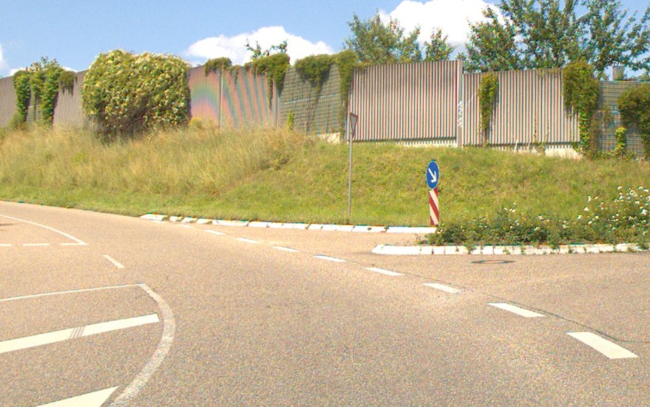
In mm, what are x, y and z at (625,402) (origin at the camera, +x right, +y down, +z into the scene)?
(2012, 1277, 6799)

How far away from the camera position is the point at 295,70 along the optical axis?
4562cm

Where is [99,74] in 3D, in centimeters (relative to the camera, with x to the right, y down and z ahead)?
(-1165, -640, 5559)

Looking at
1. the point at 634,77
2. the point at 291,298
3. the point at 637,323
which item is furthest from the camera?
the point at 634,77

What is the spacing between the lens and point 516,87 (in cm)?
3886

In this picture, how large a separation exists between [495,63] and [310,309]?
94.3 ft

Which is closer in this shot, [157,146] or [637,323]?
[637,323]

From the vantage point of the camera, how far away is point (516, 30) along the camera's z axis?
4470cm

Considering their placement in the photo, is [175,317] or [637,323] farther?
[175,317]

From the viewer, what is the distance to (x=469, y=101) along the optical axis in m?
39.8

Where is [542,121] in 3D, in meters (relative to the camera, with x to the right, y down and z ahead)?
(8.16, -2.94, 38.31)

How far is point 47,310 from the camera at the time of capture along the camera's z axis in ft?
43.4

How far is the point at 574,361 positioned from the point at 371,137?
33489mm

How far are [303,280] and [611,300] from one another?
5567 mm

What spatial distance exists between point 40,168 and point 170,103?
323 inches

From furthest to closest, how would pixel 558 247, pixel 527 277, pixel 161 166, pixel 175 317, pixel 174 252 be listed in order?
pixel 161 166, pixel 174 252, pixel 558 247, pixel 527 277, pixel 175 317

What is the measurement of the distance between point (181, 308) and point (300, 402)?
6114 mm

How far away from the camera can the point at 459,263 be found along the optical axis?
19264 mm

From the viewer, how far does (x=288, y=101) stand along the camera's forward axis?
46.0m

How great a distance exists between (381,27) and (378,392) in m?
44.0

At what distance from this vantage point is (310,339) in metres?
10.1

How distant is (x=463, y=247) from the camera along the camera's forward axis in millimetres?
21407
